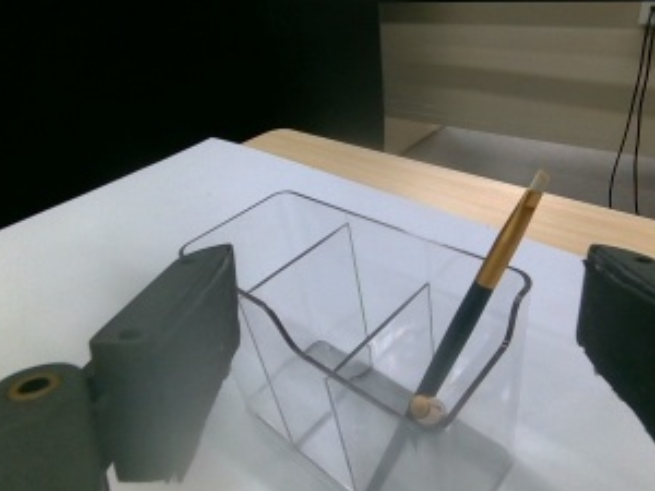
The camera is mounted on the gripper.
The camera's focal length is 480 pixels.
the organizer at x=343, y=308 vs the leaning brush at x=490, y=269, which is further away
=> organizer
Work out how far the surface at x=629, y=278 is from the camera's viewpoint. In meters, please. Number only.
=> 0.080
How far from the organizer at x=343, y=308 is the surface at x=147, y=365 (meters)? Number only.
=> 0.165
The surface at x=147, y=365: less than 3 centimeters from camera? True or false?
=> false
